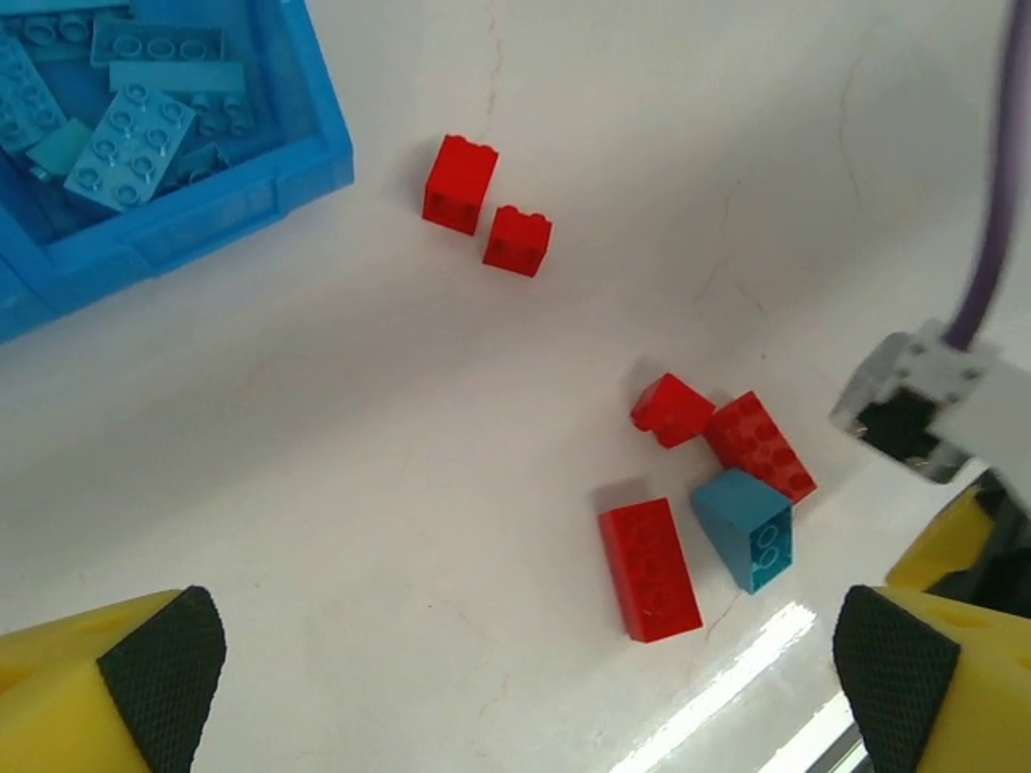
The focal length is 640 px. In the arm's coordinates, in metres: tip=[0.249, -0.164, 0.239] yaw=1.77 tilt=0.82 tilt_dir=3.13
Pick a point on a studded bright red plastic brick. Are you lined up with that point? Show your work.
Studded bright red plastic brick: at (638, 532)
Spot straight below the gripper: (428, 616)
Gap right in the image ≈ 0.100 m
Gap up in the image ≈ 0.038 m
Image right, in the arm's axes = (cos(yaw), sin(yaw)) = (cos(1.77), sin(1.77)) = (-0.198, 0.980)
Image up, in the arm's axes = (-sin(yaw), cos(yaw)) = (-0.980, -0.198)
Move = gap right * image right + gap up * image up = 0.100 * (-0.198, 0.980) + 0.038 * (-0.980, -0.198) = (-0.057, 0.090) m
Goal = tip + move = (0.249, -0.164) + (-0.057, 0.090) = (0.192, -0.074) m
Distance to move = sqrt((-0.057)^2 + 0.090^2) = 0.107 m
Lined up (within 0.02 m)? 0.107 >= 0.02, so no
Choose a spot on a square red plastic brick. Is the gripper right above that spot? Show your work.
Square red plastic brick: at (517, 248)
Spot straight below the gripper: (428, 616)
Gap right in the image ≈ 0.040 m
Gap up in the image ≈ 0.187 m
Image right, in the arm's axes = (cos(yaw), sin(yaw)) = (cos(1.77), sin(1.77)) = (-0.198, 0.980)
Image up, in the arm's axes = (-sin(yaw), cos(yaw)) = (-0.980, -0.198)
Move = gap right * image right + gap up * image up = 0.040 * (-0.198, 0.980) + 0.187 * (-0.980, -0.198) = (-0.191, 0.002) m
Goal = tip + move = (0.249, -0.164) + (-0.191, 0.002) = (0.058, -0.162) m
Distance to move = sqrt((-0.191)^2 + 0.002^2) = 0.191 m
Lined up (within 0.02 m)? 0.191 >= 0.02, so no
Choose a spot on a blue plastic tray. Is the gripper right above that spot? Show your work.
Blue plastic tray: at (70, 256)
Spot straight below the gripper: (428, 616)
Gap right in the image ≈ -0.158 m
Gap up in the image ≈ 0.142 m
Image right, in the arm's axes = (cos(yaw), sin(yaw)) = (cos(1.77), sin(1.77)) = (-0.198, 0.980)
Image up, in the arm's axes = (-sin(yaw), cos(yaw)) = (-0.980, -0.198)
Move = gap right * image right + gap up * image up = -0.158 * (-0.198, 0.980) + 0.142 * (-0.980, -0.198) = (-0.108, -0.183) m
Goal = tip + move = (0.249, -0.164) + (-0.108, -0.183) = (0.141, -0.347) m
Distance to move = sqrt((-0.108)^2 + (-0.183)^2) = 0.212 m
Lined up (within 0.02 m)? 0.212 >= 0.02, so no
